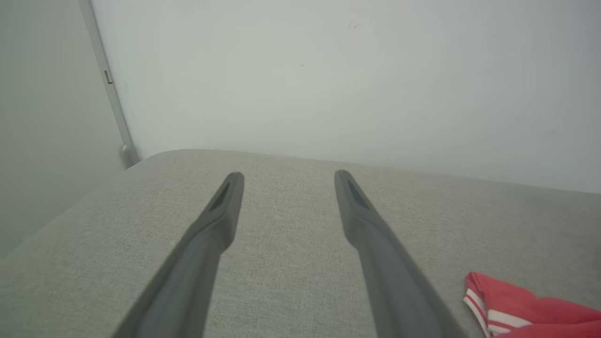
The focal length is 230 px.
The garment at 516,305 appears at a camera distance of 7.7 in.
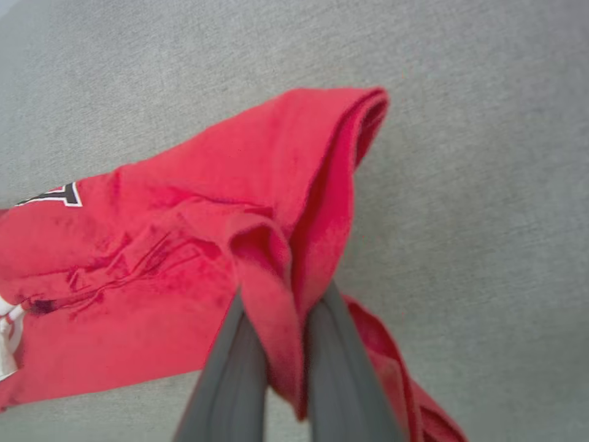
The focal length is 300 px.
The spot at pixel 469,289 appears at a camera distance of 5.9 in.
